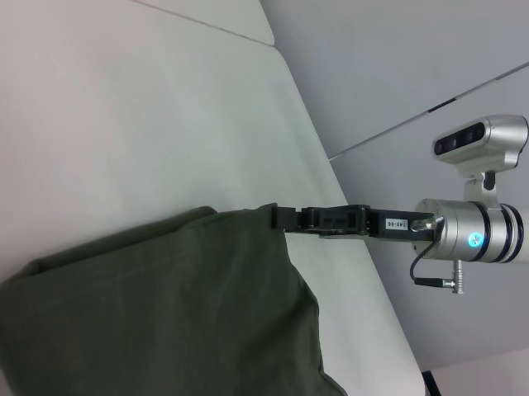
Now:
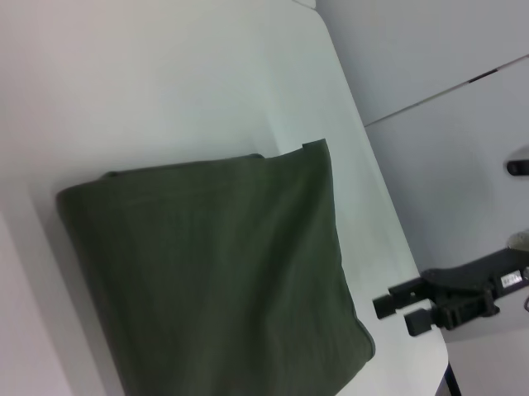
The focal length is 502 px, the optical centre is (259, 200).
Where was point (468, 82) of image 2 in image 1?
[427, 111]
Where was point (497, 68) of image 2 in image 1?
[455, 97]
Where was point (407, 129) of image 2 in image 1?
[372, 159]
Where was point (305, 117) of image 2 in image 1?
[268, 155]
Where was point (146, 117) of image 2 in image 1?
[94, 173]
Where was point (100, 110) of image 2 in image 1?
[42, 171]
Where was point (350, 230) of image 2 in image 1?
[319, 267]
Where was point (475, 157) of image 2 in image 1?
[441, 184]
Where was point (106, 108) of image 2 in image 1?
[49, 168]
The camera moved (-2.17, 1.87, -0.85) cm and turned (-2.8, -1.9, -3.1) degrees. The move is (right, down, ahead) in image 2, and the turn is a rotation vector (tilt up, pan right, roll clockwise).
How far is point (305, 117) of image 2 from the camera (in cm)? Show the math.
Match in image 1: (268, 155)
Lens distortion: small
Without the rotation = (268, 155) rotated by (2.8, 1.9, 3.1) degrees = (288, 131)
Disparity in x = 288 - 305 = -17 px
Pixels from centre = 288 - 259 = 29 px
Depth = (focal length · move right - pixels from centre · move ahead) / disparity = (502 · (-2.17) - 29 · (-0.85)) / (-17) = (-1089.34 - (-24.65)) / (-17) = -1064.69 / (-17) = 62.6 cm
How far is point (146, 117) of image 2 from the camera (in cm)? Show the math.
Match in image 1: (94, 173)
Lens distortion: small
Without the rotation = (94, 173) rotated by (2.8, 1.9, 3.1) degrees = (114, 140)
Disparity in x = 114 - 146 = -32 px
Pixels from centre = 114 - 259 = -145 px
Depth = (focal length · move right - pixels from centre · move ahead) / disparity = (502 · (-2.17) - (-145) · (-0.85)) / (-32) = (-1089.34 - 123.25) / (-32) = -1212.59 / (-32) = 37.9 cm
